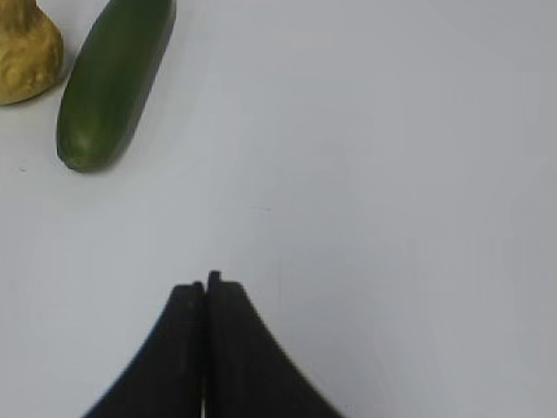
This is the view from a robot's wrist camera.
Q1. To widen the gap between the cucumber and the pear, which way in the picture should the cucumber be slid, right or left?
A1. right

Q2. Sweeping your eyes across the image from right to left, which do you reach first, the cucumber or the pear?
A2. the cucumber

